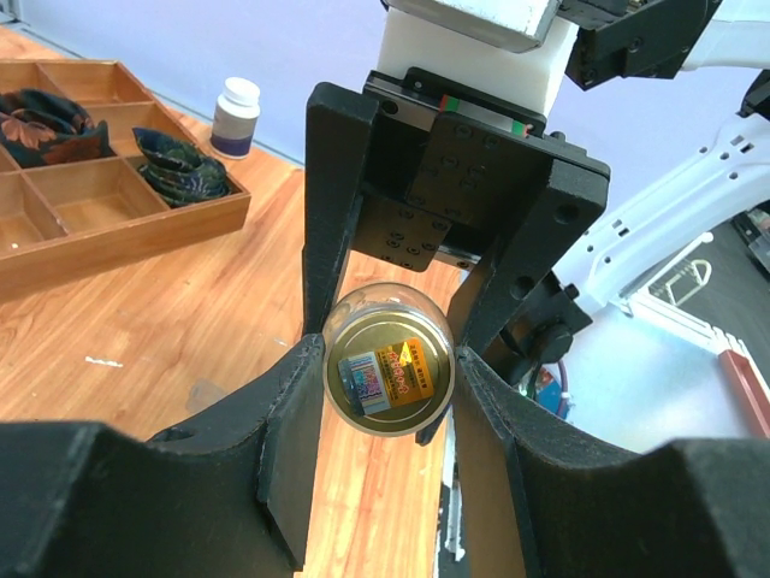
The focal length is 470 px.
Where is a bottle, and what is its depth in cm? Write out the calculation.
Location: (236, 114)
Edges: (228, 157), (244, 79)
Size in the image = √((244 − 228)² + (157 − 79)²) = 80 px
Real size ≈ 9.6 cm
Distance from the camera = focal length × real size / size in the image = 470 × 9.6 / 80 = 56.4 cm
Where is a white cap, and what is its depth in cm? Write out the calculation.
Location: (242, 90)
Edges: (225, 87), (259, 96)
Size in the image = √((259 − 225)² + (96 − 87)²) = 35 px
Real size ≈ 3.9 cm
Distance from the camera = focal length × real size / size in the image = 470 × 3.9 / 35 = 52.4 cm
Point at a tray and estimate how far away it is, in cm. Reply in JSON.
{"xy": [81, 219], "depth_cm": 43.6}
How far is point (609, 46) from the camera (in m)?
0.199
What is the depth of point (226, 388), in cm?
38.8
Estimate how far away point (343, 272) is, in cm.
18.7
